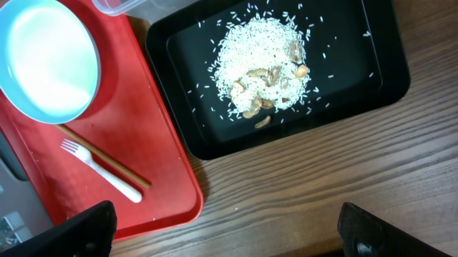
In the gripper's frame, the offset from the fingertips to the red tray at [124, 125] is 16 cm to the left, 8 cm down and 26 cm forward.
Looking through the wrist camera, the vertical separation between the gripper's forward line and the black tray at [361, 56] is 3 cm up.
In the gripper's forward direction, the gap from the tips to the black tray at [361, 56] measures 22 cm.
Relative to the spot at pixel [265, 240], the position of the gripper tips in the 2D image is higher.
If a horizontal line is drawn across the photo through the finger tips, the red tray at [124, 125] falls above it.
